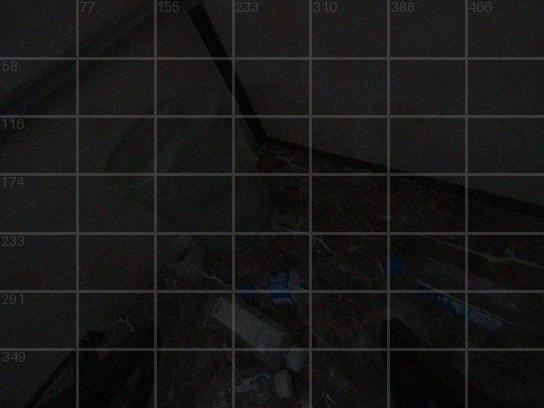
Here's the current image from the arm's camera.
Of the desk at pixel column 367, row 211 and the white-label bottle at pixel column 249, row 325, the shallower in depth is the white-label bottle.
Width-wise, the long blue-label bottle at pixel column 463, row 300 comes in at 5.8 centimetres.
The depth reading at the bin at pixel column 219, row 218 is 46.3 centimetres.
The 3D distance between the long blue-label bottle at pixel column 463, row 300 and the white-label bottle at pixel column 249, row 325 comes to 31.7 centimetres.
